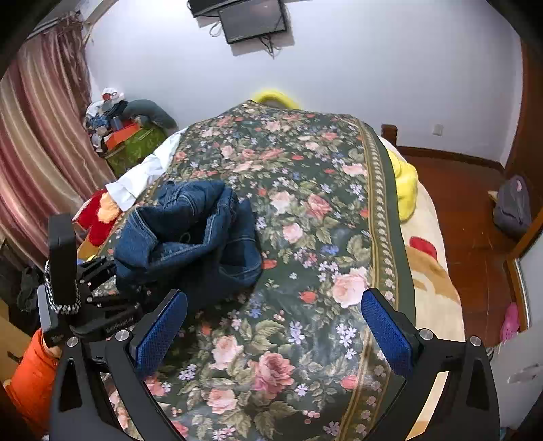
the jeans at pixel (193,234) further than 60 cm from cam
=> no
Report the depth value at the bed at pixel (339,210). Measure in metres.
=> 0.358
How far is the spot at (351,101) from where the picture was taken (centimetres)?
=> 117.1
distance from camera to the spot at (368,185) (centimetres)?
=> 37.7
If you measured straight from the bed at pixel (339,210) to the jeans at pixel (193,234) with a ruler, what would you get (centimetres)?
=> 24.7
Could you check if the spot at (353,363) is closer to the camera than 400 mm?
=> yes
